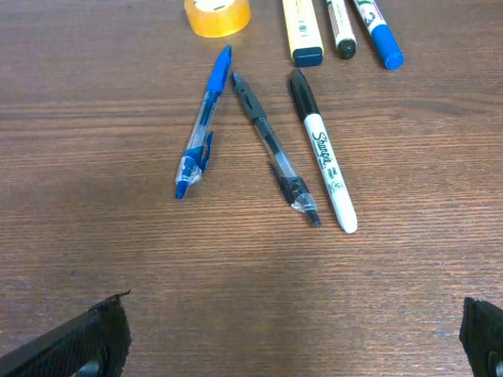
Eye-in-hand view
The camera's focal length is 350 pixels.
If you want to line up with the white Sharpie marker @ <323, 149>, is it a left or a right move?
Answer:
right
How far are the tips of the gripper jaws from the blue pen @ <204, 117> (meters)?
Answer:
0.185
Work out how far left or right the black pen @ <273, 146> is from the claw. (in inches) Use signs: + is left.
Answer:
0.7
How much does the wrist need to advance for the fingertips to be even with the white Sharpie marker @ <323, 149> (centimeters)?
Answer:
13.9
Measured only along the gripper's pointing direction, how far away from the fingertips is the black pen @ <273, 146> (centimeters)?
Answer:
15.0
